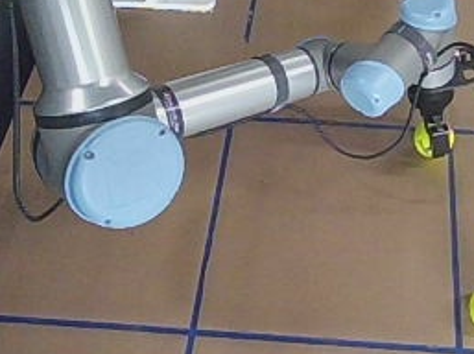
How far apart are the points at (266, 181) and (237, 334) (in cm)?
27.0
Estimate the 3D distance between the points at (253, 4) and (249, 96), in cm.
56.0
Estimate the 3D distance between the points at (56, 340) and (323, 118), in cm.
57.5
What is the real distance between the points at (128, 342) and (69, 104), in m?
0.499
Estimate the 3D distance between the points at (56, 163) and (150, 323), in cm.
44.0
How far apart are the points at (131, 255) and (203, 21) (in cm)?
52.7
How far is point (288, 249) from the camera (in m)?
1.101
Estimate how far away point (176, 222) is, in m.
1.128
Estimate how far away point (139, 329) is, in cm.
102.5
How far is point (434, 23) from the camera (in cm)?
91.0
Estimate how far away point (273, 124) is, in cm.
124.2
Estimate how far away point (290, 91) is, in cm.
95.2
